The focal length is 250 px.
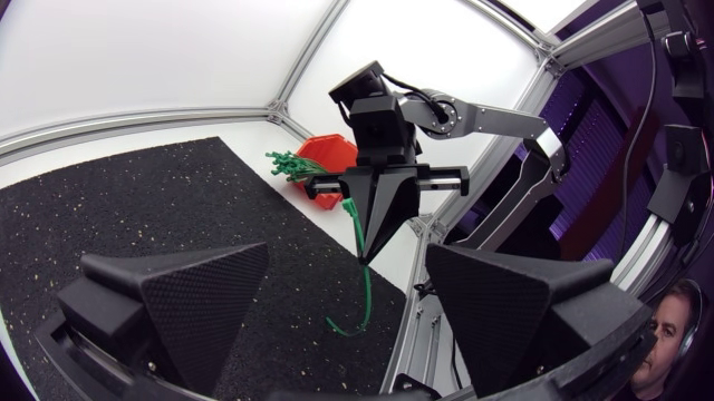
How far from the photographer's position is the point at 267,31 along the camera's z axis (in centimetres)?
62.9

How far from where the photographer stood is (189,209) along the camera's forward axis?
35.8 cm

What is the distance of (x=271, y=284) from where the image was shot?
0.344 m

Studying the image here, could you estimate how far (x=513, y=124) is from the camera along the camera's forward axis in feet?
0.922

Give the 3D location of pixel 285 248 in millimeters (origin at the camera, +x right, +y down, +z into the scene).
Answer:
(-108, 118, 424)

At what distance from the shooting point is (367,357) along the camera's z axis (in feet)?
1.042

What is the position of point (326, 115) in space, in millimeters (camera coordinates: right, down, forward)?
(-72, -240, 889)

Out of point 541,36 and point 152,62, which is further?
point 541,36

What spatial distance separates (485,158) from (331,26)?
27.46 inches

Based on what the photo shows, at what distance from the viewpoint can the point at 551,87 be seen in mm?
566

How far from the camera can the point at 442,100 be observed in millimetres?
271

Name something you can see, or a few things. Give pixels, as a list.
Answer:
- tie [368,296]

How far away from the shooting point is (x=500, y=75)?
655 millimetres

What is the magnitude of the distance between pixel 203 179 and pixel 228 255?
0.434m

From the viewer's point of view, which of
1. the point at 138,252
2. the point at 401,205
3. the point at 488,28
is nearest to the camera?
the point at 401,205

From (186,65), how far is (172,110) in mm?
120

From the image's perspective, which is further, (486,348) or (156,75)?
(156,75)

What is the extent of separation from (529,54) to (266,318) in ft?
3.229
